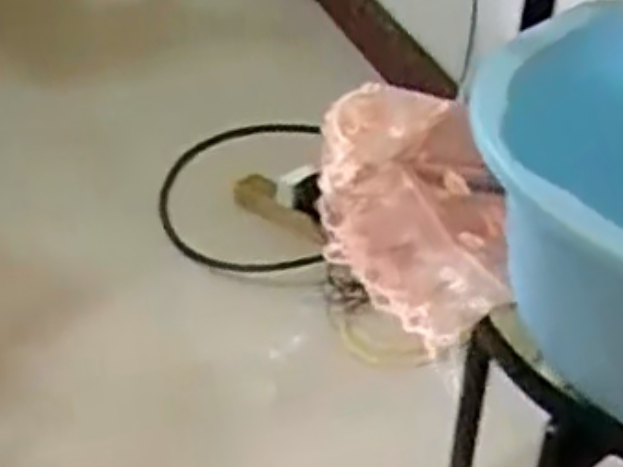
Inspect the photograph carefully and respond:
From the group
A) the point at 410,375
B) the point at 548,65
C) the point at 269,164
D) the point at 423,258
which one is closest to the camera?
the point at 548,65

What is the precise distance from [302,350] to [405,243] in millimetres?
500

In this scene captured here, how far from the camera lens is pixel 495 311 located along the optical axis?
717 mm

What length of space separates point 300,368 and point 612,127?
585 mm

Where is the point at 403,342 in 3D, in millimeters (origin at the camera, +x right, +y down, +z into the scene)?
(109, 129, 1238)

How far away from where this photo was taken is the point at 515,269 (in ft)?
2.26

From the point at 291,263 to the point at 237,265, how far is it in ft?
0.24

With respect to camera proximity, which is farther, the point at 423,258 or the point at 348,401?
the point at 348,401

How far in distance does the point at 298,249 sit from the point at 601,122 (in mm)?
597

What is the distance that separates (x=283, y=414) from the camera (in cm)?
118.8

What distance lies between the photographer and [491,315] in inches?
28.33

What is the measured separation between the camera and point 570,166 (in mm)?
797

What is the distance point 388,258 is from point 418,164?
0.07 m

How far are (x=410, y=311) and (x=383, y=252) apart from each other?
4.9 cm

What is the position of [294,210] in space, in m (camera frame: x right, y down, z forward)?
(-0.020, -0.028, 1.351)

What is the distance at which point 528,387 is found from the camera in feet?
2.42

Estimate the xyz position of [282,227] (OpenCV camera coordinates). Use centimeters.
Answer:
(-3.6, -0.7, 134.6)

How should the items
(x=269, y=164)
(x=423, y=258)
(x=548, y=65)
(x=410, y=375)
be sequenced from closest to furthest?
(x=548, y=65), (x=423, y=258), (x=410, y=375), (x=269, y=164)

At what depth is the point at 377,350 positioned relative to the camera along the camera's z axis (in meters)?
1.26

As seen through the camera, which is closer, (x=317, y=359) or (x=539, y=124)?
(x=539, y=124)

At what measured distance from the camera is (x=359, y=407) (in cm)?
122.1

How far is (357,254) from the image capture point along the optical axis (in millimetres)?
779
